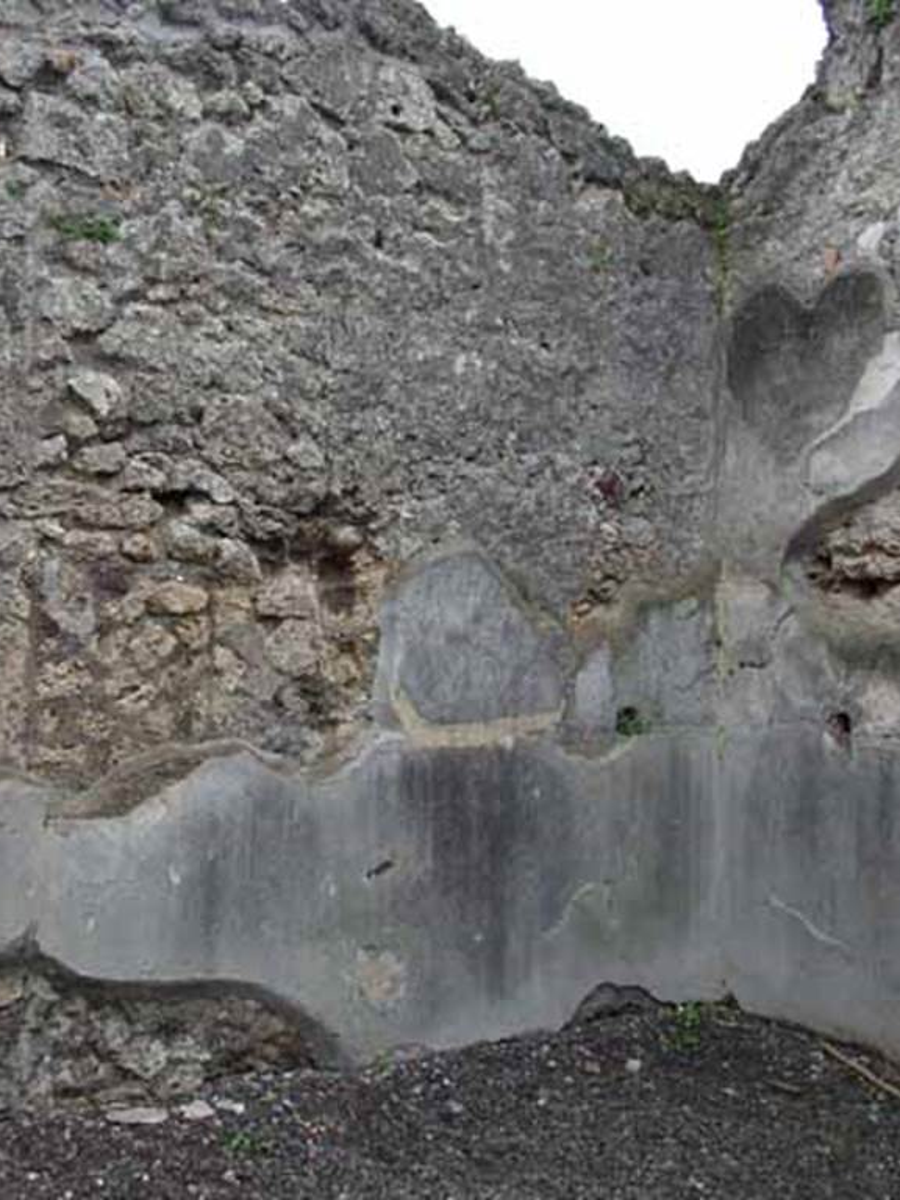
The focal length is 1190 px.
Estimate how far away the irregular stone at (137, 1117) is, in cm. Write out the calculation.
Endpoints: (105, 1118), (169, 1115)
True size ≈ 13.8 cm
Apparent size = √((169 − 105)² + (1118 − 1115)²) = 64 px
Depth = focal length × true size ÷ apparent size = 1190 × 13.8 ÷ 64 = 256.6 cm
